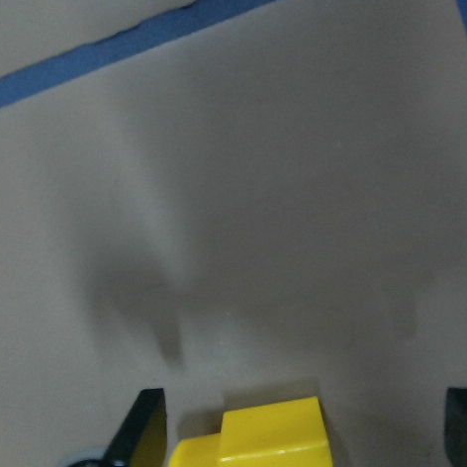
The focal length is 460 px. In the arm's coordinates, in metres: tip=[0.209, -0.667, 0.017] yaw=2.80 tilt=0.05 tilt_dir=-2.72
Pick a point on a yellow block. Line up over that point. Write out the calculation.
Yellow block: pixel (280, 434)
Spot straight below the gripper: (303, 373)
Error right in the picture ≈ -0.010 m
Error up in the picture ≈ -0.013 m
Picture right, in the arm's axes = (cos(yaw), sin(yaw)) = (cos(2.80), sin(2.80)) = (-0.942, 0.335)
Picture up, in the arm's axes = (-sin(yaw), cos(yaw)) = (-0.335, -0.942)
Move = error right × picture right + error up × picture up = -0.010 × (-0.942, 0.335) + (-0.013) × (-0.335, -0.942) = (0.014, 0.009) m
Target = tip + move = (0.209, -0.667) + (0.014, 0.009) = (0.223, -0.658) m
Length of the move = √(0.014² + 0.009²) = 0.017 m
Lined up before the move (within 0.02 m)? 0.017 < 0.02, so yes
